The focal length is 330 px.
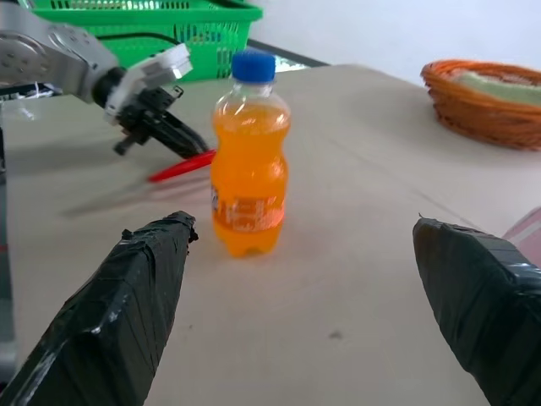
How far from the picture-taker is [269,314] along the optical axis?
0.23 meters

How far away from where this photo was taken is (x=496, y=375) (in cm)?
6.6

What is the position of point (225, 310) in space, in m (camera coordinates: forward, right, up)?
(0.229, -0.028, -0.073)

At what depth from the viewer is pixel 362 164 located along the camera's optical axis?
0.42 m

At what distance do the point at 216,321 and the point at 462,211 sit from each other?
0.28 metres

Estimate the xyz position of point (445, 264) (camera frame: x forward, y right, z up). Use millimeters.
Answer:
(83, 45, -15)

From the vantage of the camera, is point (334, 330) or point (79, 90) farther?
point (79, 90)

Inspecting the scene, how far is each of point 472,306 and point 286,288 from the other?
18.3 cm

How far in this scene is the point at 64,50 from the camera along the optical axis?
1.052 ft

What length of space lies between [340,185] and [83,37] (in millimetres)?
314

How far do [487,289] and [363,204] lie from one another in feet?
0.93

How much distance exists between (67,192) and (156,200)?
9.0 centimetres

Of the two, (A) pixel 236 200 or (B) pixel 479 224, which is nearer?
(A) pixel 236 200

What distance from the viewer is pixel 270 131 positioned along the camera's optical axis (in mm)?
226

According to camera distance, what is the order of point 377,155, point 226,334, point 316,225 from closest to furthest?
point 226,334 < point 316,225 < point 377,155

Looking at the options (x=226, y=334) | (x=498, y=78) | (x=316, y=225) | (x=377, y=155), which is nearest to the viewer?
(x=226, y=334)

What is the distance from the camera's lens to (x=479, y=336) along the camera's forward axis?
70 mm

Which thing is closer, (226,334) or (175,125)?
(226,334)

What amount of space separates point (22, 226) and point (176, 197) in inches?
5.23

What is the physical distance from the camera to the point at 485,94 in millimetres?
471

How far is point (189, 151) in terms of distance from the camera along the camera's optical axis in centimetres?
37.1

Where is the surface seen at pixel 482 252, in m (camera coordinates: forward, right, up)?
(0.072, 0.047, -0.010)

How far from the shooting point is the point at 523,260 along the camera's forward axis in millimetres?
69
